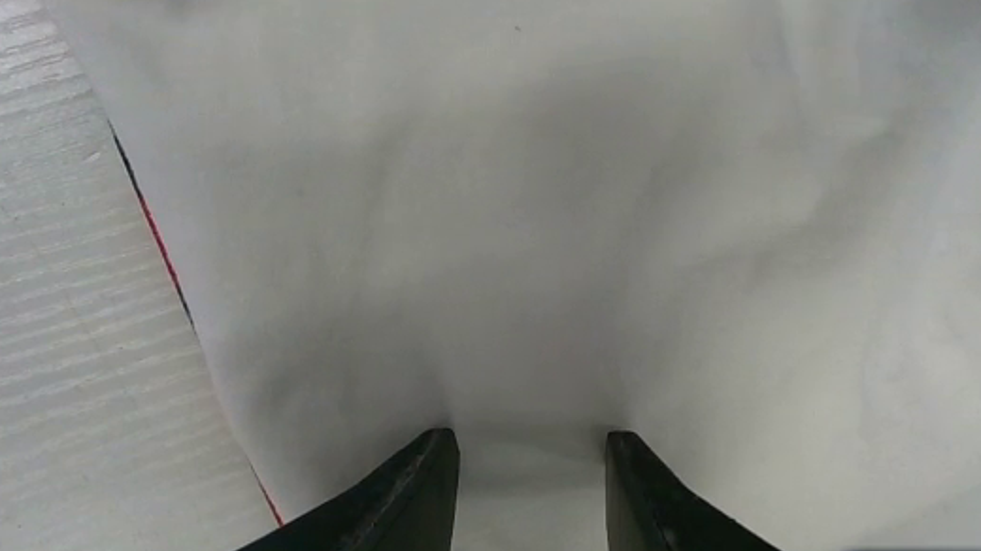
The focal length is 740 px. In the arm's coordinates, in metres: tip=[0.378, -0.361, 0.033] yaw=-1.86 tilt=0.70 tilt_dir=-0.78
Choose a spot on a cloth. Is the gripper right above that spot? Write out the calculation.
Cloth: at (768, 183)
Going straight down, the gripper lands at: (523, 443)
Gap right in the image ≈ 0.050 m
Gap up in the image ≈ 0.052 m
Image right, in the arm's axes = (cos(yaw), sin(yaw)) = (cos(-1.86), sin(-1.86)) = (-0.285, -0.958)
Image up, in the arm's axes = (-sin(yaw), cos(yaw)) = (0.958, -0.285)
Move = gap right × image right + gap up × image up = 0.050 × (-0.285, -0.958) + 0.052 × (0.958, -0.285) = (0.036, -0.063) m
New position = tip + move = (0.378, -0.361) + (0.036, -0.063) = (0.414, -0.424) m
Length of the move = √(0.036² + (-0.063)²) = 0.073 m
Lined up (within 0.02 m)? 0.073 ≥ 0.02, so no
